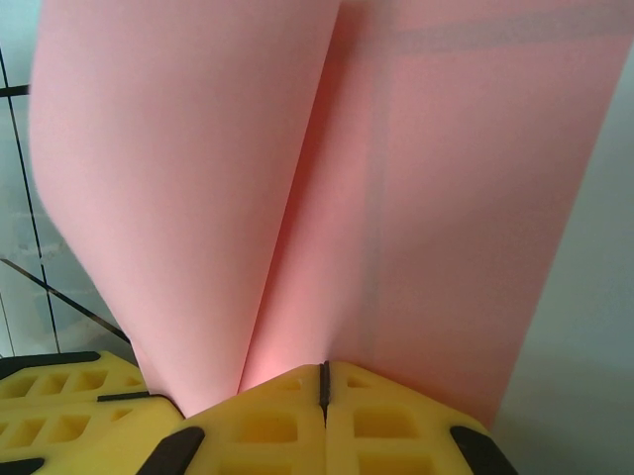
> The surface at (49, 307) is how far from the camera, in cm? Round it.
22 cm
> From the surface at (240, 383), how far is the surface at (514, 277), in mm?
87 mm
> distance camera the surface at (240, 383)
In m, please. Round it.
0.12 m
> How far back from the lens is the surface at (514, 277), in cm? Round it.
6 cm
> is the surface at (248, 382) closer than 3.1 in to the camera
no
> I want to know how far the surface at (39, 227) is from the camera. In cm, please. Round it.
20 cm
